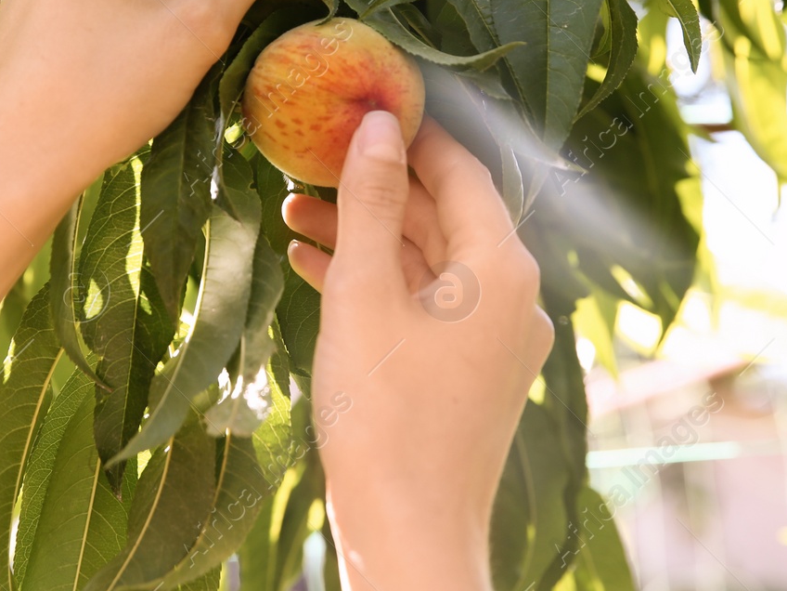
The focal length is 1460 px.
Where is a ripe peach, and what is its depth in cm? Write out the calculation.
Location: (326, 96)
Edge pixels: (249, 136), (406, 56)
Apparent size = sqrt((406 - 249)**2 + (136 - 56)**2) = 176 px
True size ~ 5.8 cm
Distance = focal length * true size / apparent size = 1460 * 5.8 / 176 = 48.1 cm
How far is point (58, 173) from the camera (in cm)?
48.8
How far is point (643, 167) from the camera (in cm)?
71.8
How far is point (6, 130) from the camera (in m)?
0.489
